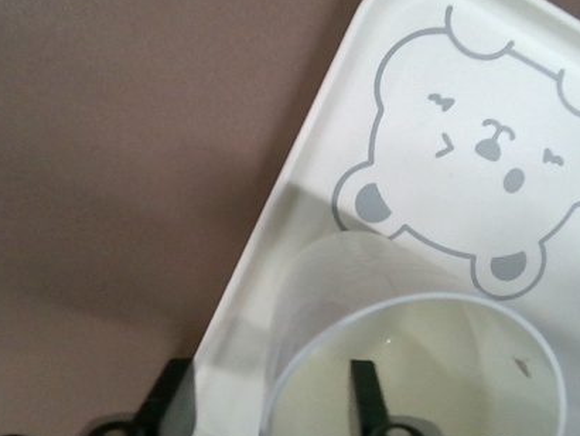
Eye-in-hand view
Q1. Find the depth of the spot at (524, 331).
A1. 14 cm

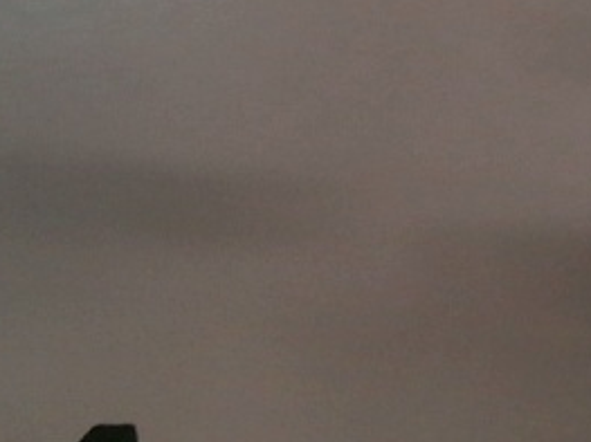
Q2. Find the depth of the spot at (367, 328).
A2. 36 cm

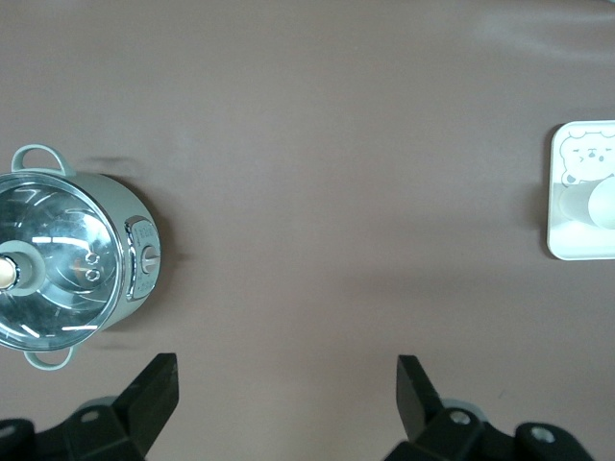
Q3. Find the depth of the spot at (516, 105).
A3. 59 cm

